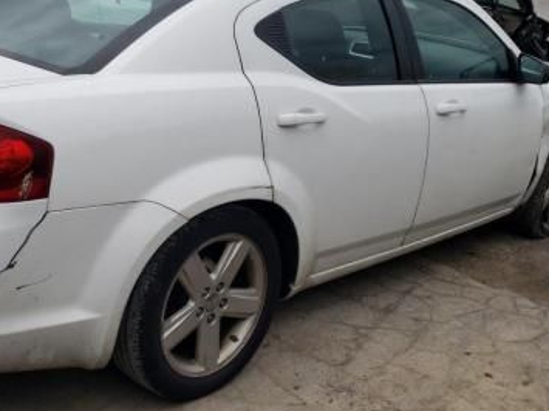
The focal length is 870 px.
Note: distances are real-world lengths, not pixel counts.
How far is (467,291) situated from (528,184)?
784 mm

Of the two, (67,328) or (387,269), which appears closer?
(67,328)

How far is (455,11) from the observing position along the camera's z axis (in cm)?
431

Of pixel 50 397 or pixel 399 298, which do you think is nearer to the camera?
pixel 50 397

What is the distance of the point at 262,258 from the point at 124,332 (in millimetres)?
626

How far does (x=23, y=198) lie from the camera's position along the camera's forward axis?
2447 millimetres

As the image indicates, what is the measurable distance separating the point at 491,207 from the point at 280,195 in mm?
1760

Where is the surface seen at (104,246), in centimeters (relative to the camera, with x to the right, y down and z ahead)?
(-52, 13, 263)

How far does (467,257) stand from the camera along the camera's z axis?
490cm

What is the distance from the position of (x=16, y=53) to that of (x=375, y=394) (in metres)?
1.82

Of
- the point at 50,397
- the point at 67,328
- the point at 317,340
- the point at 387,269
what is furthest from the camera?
the point at 387,269

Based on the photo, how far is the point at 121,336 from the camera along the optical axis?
2.85 m

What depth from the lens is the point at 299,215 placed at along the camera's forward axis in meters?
3.30

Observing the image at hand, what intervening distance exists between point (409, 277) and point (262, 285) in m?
1.43

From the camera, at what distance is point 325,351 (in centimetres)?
366

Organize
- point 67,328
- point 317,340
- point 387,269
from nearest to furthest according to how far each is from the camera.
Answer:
point 67,328
point 317,340
point 387,269

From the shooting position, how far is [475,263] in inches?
190

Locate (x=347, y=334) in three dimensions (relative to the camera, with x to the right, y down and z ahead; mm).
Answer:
(308, 552, 3827)

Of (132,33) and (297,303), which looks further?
(297,303)

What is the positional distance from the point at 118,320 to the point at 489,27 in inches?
103

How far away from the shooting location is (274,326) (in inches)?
151

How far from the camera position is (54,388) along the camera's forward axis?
3151 millimetres

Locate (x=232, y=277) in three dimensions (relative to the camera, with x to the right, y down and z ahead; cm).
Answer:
(-15, 26, 313)
